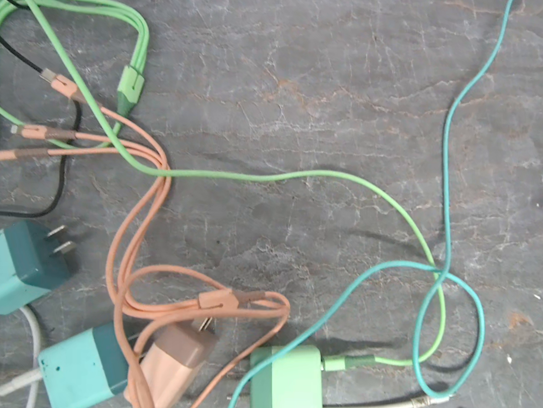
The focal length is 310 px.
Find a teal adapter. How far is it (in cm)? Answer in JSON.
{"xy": [84, 366], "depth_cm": 18.1}
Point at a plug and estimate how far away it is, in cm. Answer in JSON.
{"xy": [14, 267], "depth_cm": 18.4}
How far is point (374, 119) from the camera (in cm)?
25.6
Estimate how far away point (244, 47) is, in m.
0.26
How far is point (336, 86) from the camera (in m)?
0.26
